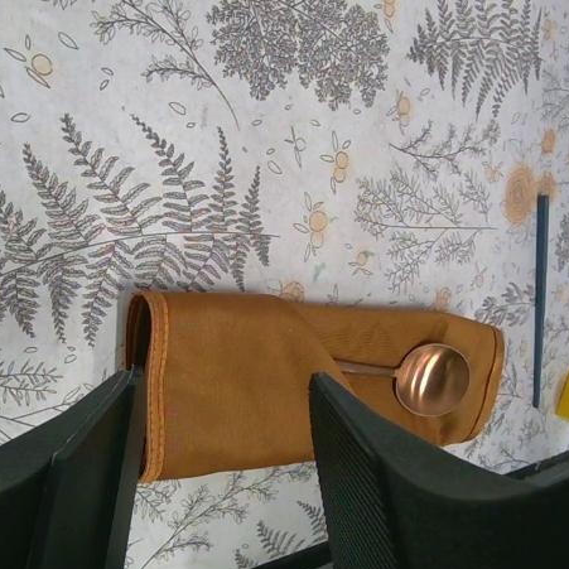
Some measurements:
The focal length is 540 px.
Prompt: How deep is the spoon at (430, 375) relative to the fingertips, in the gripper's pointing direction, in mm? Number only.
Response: 106

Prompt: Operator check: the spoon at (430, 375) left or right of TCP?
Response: right

